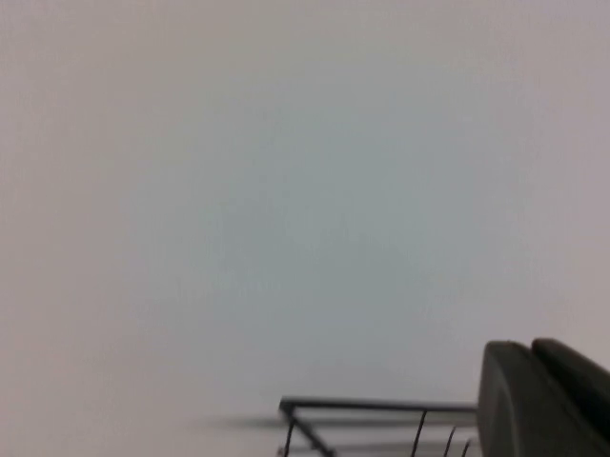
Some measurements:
1. Please compute the straight-line distance between point 29,186 and point 571,334.
Options: 40.8 centimetres | 65.7 centimetres
65.7 centimetres
2. If I'm looking through this camera, how far away is point 29,186?
Options: 50.0 centimetres | 98.8 centimetres
50.0 centimetres
3. At what distance from the camera does point 410,373 appear?
Options: 27.4 centimetres | 68.7 centimetres | 43.4 centimetres
68.7 centimetres
4. In this picture, how far from the camera is point 486,314?
Options: 45.9 centimetres | 105.8 centimetres | 160.5 centimetres | 69.7 centimetres
69.7 centimetres
5. Estimate the real-world distance between point 410,373 and point 46,443.
Options: 39.9 centimetres | 72.9 centimetres
39.9 centimetres
6. How far is point 61,21 to point 522,368?
Options: 93.6 centimetres | 25.1 centimetres | 48.5 centimetres | 13.0 centimetres
48.5 centimetres
7. What's the camera's distance to point 522,368?
Options: 9.6 centimetres | 20.9 centimetres
9.6 centimetres
